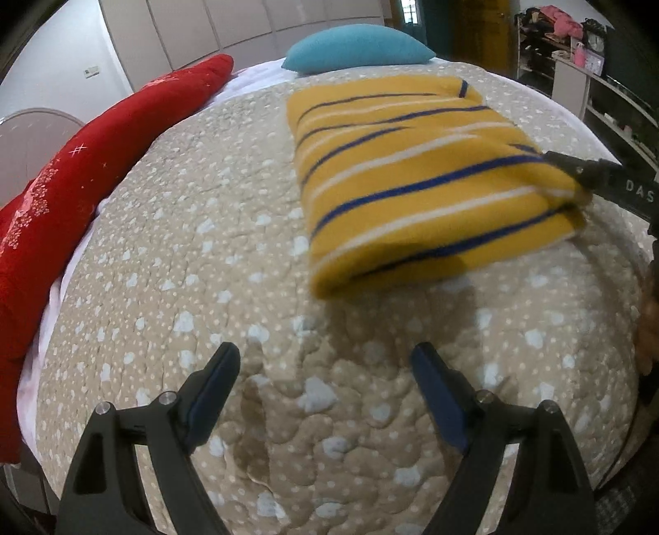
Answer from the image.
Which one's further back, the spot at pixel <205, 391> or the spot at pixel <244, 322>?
The spot at pixel <244, 322>
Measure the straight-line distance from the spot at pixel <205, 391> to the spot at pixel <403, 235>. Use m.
0.101 metres
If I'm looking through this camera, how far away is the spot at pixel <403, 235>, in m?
0.107 metres
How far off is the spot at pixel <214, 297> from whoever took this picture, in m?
0.161 metres
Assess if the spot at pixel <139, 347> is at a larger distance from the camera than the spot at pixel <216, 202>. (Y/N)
N
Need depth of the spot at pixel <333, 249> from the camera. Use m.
0.114 metres
